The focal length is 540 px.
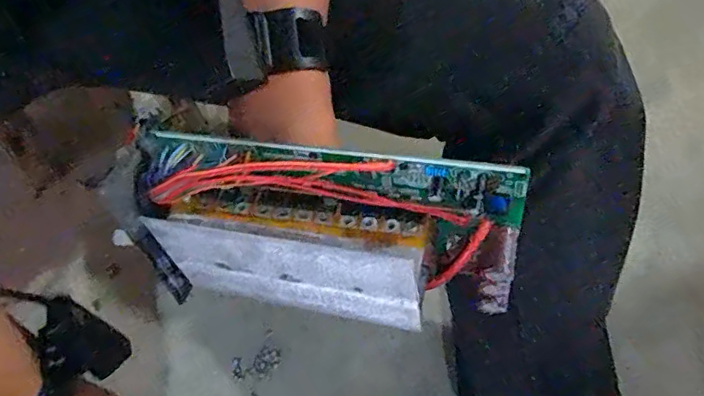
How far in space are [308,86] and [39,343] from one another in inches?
10.75

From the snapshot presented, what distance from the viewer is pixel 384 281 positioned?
10.59 inches

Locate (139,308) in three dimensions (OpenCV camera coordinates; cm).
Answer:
(-24.3, 12.6, 61.6)

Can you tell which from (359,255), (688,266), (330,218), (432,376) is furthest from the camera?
(688,266)

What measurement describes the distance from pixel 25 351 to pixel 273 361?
0.271m

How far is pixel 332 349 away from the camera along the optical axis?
587 millimetres

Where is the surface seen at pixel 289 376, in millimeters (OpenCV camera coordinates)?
(-68, 195, 587)

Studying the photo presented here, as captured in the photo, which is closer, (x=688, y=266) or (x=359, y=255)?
(x=359, y=255)

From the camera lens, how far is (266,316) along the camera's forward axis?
60.1cm

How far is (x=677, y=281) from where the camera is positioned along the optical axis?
650mm

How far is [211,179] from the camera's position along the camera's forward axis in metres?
0.297

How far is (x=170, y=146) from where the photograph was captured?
0.300 metres

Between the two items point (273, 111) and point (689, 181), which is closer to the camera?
point (273, 111)

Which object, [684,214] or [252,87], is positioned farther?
[684,214]

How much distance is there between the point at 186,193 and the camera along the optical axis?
30.5 centimetres

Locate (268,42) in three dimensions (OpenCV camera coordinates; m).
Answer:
(-0.048, -0.090, 0.315)

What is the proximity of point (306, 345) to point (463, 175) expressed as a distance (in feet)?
1.276

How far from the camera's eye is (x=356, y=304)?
300 millimetres

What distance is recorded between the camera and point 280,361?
591mm

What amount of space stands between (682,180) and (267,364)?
554mm

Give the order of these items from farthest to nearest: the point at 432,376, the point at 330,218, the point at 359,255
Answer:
the point at 432,376, the point at 330,218, the point at 359,255

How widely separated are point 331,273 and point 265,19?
0.502 feet
